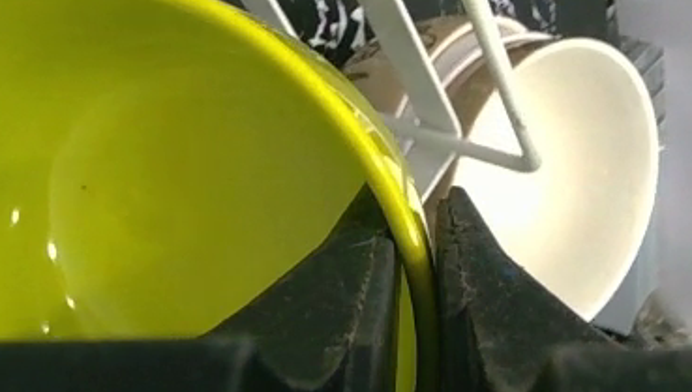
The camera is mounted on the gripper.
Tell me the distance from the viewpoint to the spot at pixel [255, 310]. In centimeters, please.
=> 9.1
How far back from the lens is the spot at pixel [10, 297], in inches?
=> 6.8
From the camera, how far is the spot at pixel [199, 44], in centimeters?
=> 15.1
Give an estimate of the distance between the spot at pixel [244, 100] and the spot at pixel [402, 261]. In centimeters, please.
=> 6.2
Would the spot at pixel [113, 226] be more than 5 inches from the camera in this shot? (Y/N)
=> Y.
